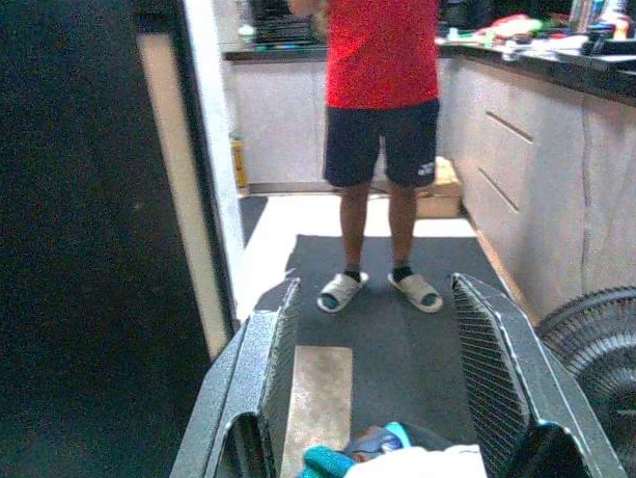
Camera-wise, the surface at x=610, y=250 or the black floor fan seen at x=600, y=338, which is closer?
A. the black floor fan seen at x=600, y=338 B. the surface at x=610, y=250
A.
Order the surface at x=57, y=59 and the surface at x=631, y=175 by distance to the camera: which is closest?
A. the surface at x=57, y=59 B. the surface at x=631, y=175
A.
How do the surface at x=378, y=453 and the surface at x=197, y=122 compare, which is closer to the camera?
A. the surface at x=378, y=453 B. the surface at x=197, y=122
A.
